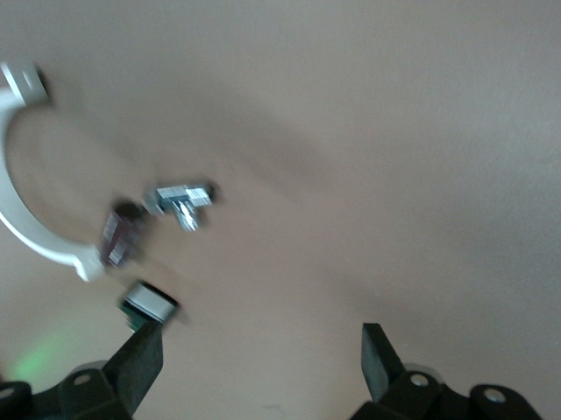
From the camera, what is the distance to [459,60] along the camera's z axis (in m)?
0.214

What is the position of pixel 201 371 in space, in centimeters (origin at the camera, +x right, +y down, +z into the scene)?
(-9.4, 18.2, 38.8)

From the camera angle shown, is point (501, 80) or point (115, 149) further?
point (115, 149)

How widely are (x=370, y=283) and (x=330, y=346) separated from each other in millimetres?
84

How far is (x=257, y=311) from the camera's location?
0.334m

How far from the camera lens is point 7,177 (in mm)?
338

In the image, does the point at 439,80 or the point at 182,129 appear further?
the point at 182,129

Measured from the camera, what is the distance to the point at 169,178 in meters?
0.297

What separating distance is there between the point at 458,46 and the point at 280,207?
6.58 inches

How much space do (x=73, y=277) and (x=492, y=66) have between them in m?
0.434

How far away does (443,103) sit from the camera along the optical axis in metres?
0.226

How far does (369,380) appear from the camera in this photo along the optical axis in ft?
0.452

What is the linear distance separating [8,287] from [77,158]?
0.225 meters

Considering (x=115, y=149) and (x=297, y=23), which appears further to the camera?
(x=115, y=149)

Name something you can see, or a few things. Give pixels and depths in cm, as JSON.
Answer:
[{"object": "white-capped button", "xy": [150, 304], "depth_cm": 33.8}]

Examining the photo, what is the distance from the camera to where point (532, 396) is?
0.300 m

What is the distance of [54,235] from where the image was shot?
0.356 metres

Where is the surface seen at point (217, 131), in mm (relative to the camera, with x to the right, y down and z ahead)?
(-52, -65, 270)
